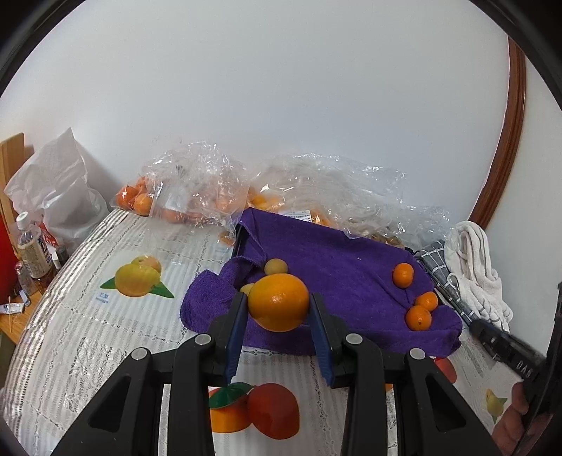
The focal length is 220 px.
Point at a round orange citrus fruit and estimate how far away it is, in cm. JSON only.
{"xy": [278, 302], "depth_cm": 11.0}
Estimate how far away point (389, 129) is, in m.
0.367
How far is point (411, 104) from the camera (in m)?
0.330
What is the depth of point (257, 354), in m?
0.179
